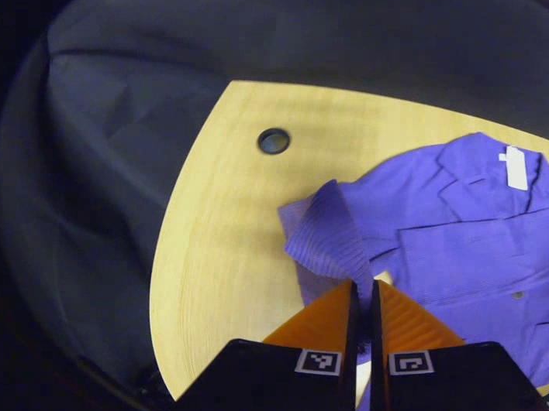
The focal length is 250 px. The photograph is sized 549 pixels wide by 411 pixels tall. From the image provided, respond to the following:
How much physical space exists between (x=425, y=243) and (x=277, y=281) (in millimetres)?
220

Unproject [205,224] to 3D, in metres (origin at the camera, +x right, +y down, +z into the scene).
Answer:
(-0.112, 0.035, 0.388)

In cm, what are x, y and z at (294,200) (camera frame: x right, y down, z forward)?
(3.0, -0.9, 37.4)

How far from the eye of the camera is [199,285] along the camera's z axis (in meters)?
0.358

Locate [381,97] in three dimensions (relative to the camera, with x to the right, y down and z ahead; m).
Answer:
(0.194, -0.242, 0.407)

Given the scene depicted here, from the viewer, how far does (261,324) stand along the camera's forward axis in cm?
32.1

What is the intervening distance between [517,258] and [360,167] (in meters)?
0.326

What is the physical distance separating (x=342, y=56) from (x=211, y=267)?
0.411 metres

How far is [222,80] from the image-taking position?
442 mm

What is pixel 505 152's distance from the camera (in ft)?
1.001

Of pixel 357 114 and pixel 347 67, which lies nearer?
pixel 347 67

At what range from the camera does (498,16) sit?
0.112m

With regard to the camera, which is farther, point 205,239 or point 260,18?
point 205,239

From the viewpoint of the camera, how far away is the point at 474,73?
0.757 ft

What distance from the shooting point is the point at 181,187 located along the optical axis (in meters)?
0.420

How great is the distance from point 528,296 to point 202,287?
1.721ft

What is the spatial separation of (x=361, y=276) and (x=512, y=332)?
0.361 m

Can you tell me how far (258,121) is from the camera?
1.454 ft

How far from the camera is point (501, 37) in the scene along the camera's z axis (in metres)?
0.140

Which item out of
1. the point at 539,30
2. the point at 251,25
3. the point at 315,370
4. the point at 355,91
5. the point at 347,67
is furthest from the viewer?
the point at 355,91

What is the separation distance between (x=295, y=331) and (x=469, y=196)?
0.371m

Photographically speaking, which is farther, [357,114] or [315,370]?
[357,114]

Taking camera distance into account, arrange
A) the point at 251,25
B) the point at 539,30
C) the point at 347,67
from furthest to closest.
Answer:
1. the point at 347,67
2. the point at 251,25
3. the point at 539,30
